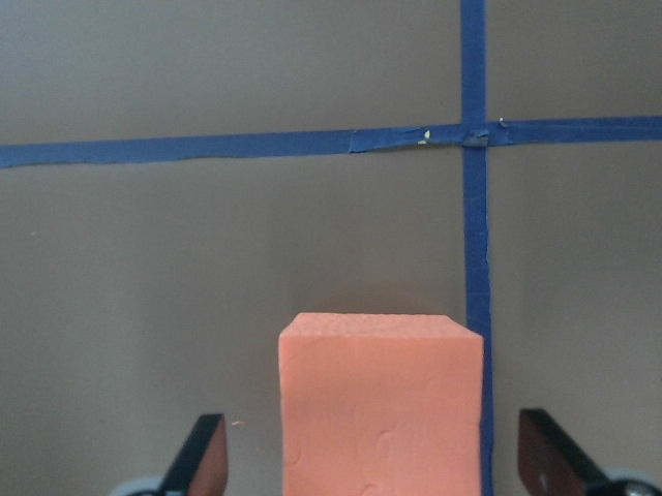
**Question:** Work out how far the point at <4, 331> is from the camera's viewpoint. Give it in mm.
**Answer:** It's about 200 mm away.

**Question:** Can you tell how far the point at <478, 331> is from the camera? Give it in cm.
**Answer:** Somewhere near 19.4 cm.

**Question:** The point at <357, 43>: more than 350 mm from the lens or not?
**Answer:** no

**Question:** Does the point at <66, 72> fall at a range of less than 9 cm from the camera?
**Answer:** no

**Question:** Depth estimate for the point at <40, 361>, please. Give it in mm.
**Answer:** Maybe 200 mm.

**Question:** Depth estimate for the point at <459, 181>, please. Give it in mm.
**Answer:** That's 195 mm.

